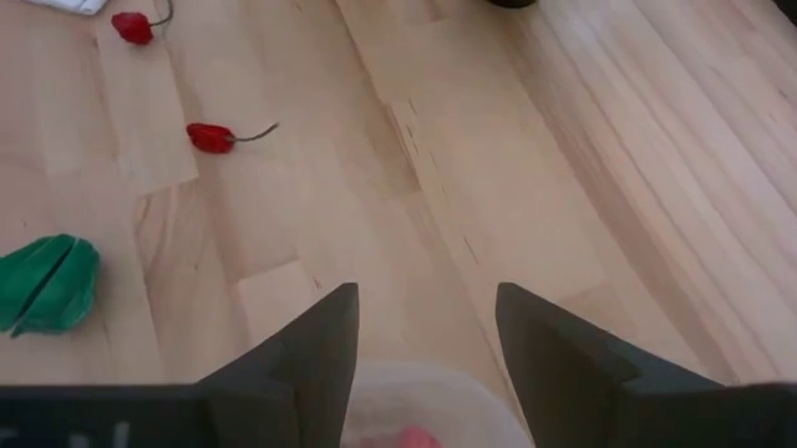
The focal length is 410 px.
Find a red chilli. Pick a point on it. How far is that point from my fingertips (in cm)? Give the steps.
Where the fingertips would meet: pixel (433, 295), depth ~ 10.9 cm
Red chilli: pixel (131, 24), depth ~ 29.5 cm
Forward = object depth - fingertip depth = 29.5 - 10.9 = 18.6 cm
Right of the fingertips ~ -20.4 cm
Down from the fingertips ~ -16.8 cm
Total distance = sqrt(forward**2 + right**2 + down**2) = sqrt(18.6**2 + (-20.4)**2 + (-16.8)**2) = 32.3 cm
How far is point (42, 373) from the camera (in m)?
0.229
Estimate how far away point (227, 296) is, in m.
0.250
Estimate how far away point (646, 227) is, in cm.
28.5
